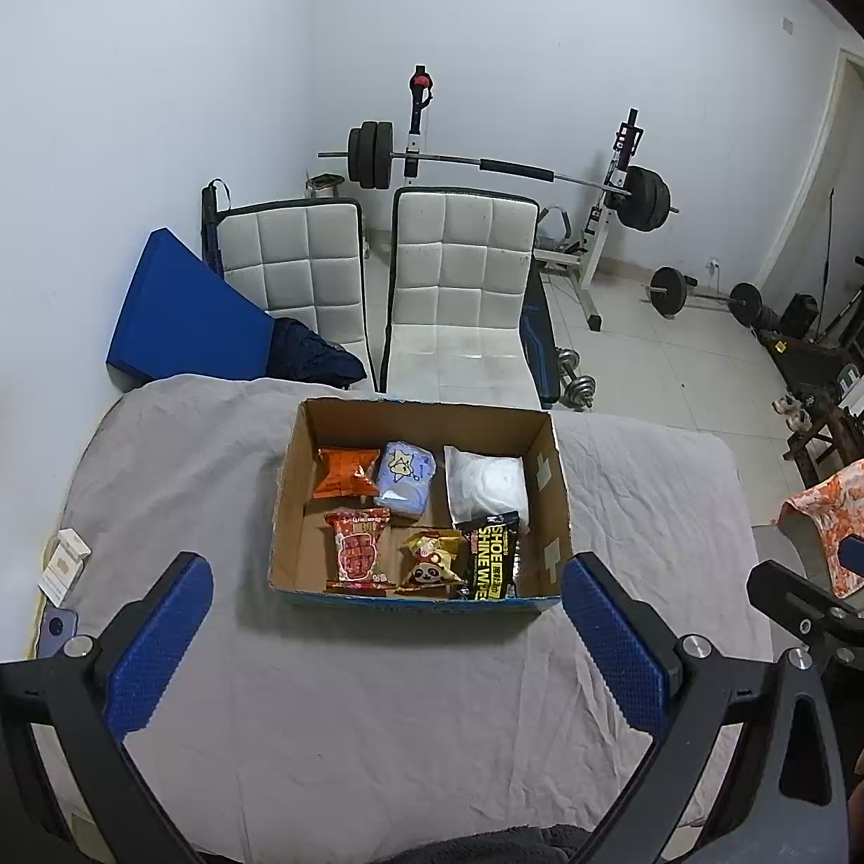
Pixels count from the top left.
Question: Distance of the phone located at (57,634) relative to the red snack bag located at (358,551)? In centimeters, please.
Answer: About 46.4 centimeters.

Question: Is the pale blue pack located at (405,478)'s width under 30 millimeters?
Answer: No.

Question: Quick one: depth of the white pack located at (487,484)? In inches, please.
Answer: I'd say 21.0 inches.

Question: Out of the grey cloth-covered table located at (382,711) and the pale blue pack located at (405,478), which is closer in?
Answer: The grey cloth-covered table, by the look of it.

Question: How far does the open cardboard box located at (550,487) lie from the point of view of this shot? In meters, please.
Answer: The camera is 0.525 meters from the open cardboard box located at (550,487).

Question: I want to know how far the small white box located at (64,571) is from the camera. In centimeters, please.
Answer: The camera is 46.6 centimeters from the small white box located at (64,571).

